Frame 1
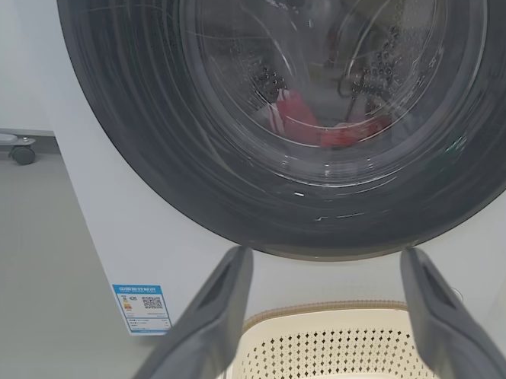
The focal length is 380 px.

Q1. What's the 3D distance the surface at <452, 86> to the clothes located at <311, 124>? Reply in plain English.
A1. It's about 17.5 cm.

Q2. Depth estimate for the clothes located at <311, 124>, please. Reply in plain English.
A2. The camera is 46.9 cm from the clothes located at <311, 124>.

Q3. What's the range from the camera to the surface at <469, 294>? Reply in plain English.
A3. About 49.6 cm.

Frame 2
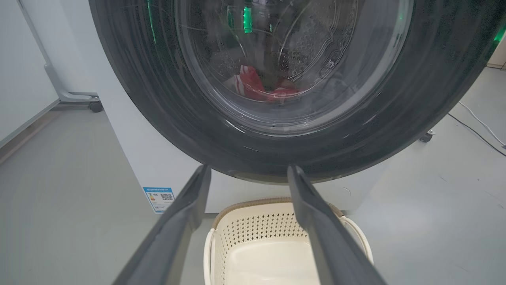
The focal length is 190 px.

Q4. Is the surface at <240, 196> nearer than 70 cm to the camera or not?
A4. Yes.

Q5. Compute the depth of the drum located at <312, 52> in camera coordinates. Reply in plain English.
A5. It's about 32.6 cm away.

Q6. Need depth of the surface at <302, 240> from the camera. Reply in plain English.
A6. Around 47.3 cm.

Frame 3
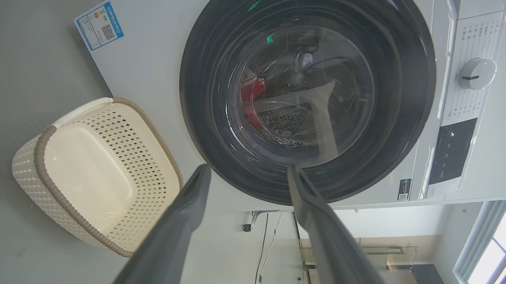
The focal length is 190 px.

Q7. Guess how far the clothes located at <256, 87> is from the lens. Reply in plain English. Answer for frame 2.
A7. Roughly 37.7 cm.

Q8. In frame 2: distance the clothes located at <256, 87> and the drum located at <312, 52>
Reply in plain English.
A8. About 11.7 cm apart.

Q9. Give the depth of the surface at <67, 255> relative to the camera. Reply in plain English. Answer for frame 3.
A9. 35.1 cm.

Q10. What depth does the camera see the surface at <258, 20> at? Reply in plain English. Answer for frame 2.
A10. I'd estimate 30.3 cm.

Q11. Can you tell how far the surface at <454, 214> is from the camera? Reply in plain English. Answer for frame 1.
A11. That's 36.9 cm.

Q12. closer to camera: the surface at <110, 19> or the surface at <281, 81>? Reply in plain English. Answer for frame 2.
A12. The surface at <110, 19> is in front.

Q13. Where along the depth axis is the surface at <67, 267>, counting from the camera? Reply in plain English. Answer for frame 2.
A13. The depth is 40.6 cm.

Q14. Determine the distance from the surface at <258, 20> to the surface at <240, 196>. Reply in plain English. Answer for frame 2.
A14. Close to 36.9 cm.

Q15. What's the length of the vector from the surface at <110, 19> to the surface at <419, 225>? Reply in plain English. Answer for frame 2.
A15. ~81.5 cm

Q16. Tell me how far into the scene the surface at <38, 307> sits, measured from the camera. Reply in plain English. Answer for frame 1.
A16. 68.9 cm from the camera.

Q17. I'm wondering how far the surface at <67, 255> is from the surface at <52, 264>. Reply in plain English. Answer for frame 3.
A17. Around 2.7 cm, point to point.

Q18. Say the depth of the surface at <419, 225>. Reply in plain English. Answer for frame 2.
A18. 53.8 cm or so.

